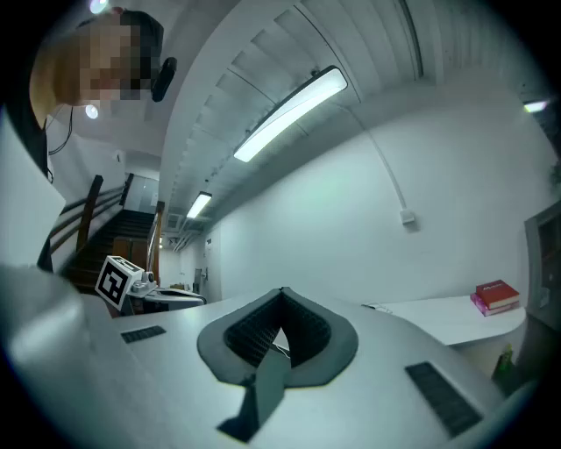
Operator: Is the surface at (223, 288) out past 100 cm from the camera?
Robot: Yes.
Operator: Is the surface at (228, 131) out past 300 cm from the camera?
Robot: No.
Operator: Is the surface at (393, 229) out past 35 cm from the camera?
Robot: Yes.
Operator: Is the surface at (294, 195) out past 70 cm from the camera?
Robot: Yes.
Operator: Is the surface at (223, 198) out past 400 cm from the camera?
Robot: No.
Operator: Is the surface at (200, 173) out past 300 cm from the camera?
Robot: No.
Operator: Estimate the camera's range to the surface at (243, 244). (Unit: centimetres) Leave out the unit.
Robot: 202
